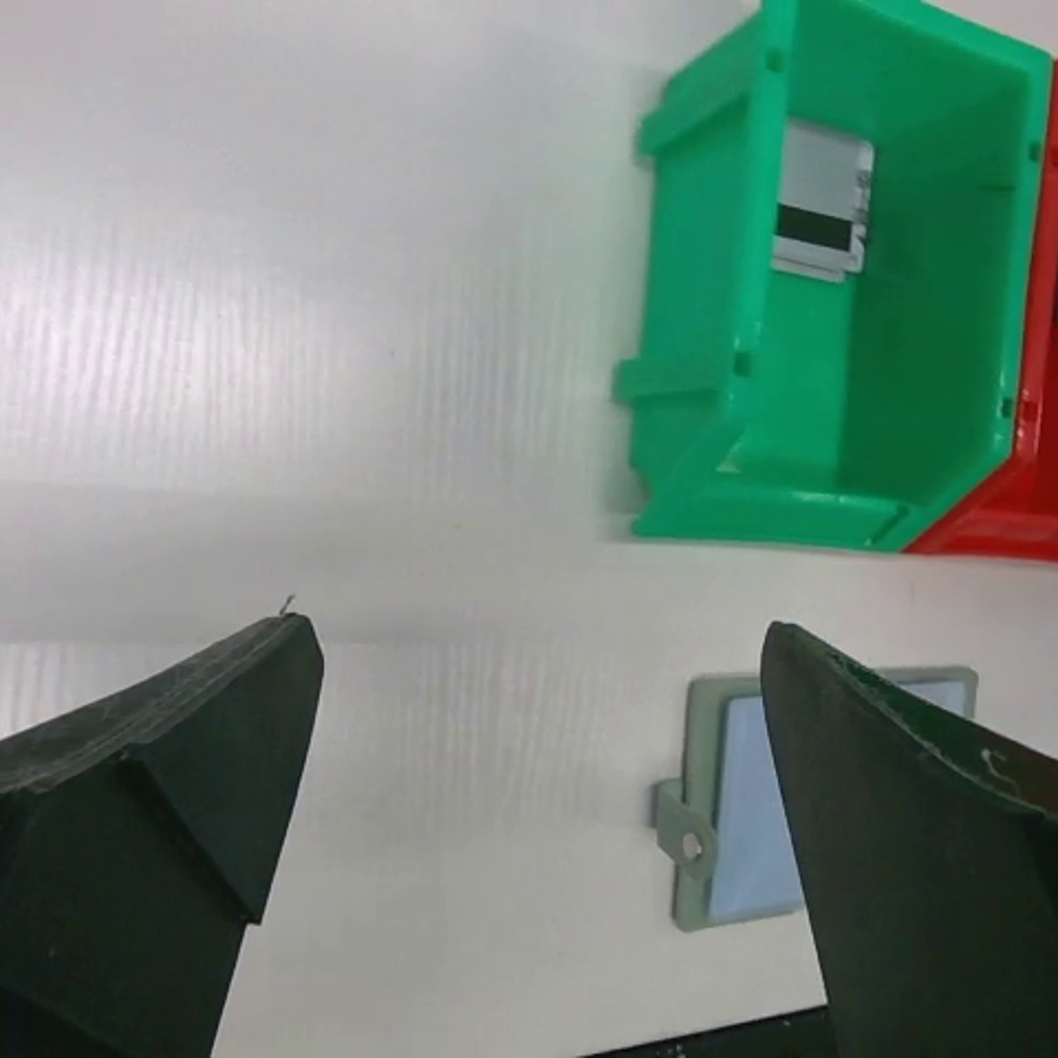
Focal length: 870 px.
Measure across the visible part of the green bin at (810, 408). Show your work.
Actual span ≈ 12.9 cm
Edge pixels: (650, 255), (1023, 291)
Span in pixels = √((1023 − 650)² + (291 − 255)²) = 375 px
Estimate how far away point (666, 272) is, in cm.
30.5
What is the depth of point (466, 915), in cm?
31.5
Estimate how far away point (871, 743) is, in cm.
9.3
